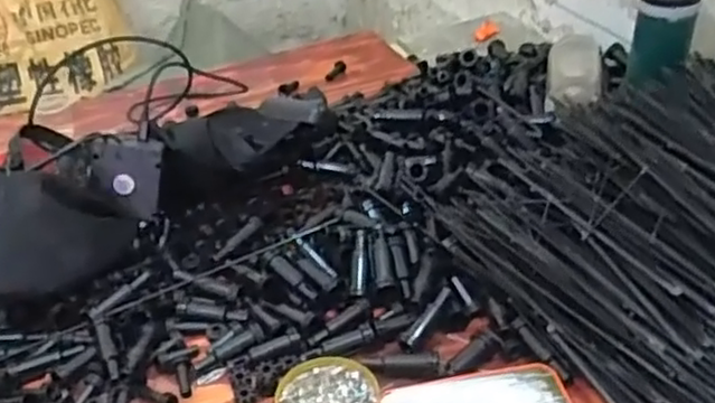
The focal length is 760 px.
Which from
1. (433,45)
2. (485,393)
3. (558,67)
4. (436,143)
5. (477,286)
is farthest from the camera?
(433,45)

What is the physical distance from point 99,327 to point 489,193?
0.399 meters

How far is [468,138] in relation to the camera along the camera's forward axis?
2.809 feet

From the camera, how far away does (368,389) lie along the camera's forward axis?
62.0 cm

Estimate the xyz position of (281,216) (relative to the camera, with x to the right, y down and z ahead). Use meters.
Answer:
(-0.084, 0.017, 0.821)

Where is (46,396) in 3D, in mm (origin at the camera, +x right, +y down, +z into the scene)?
(-266, 167, 625)

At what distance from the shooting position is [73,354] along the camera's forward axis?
0.664 metres

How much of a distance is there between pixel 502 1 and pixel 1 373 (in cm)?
97.6

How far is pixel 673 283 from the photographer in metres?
0.646

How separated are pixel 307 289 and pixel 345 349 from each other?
0.076m

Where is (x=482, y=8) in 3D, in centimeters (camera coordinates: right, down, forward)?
(21.5, -33.4, 134.3)

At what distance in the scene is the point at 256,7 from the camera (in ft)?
6.474

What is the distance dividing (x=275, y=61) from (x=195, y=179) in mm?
463

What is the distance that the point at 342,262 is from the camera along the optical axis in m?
0.712

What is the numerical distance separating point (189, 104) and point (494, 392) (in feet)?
2.124

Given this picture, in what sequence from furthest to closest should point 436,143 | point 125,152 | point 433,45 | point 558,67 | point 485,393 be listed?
point 433,45, point 558,67, point 436,143, point 125,152, point 485,393

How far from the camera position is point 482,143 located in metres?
0.840

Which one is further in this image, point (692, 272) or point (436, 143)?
point (436, 143)

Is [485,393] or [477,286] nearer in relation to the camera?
[485,393]

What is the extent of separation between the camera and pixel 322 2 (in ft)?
6.950

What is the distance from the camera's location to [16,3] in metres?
1.600

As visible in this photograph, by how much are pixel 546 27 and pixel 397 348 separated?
0.730 m

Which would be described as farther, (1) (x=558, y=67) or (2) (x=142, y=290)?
(1) (x=558, y=67)
